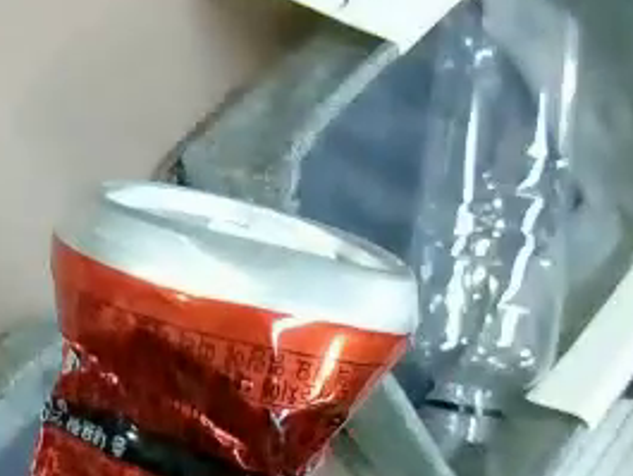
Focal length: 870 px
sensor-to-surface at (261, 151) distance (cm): 34.5
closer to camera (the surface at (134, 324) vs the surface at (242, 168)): surface at (134, 324)
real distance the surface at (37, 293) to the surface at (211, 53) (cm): 14.8
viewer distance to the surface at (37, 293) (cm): 36.5
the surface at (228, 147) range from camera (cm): 36.8
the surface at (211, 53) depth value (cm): 42.3
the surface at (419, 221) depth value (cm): 47.4
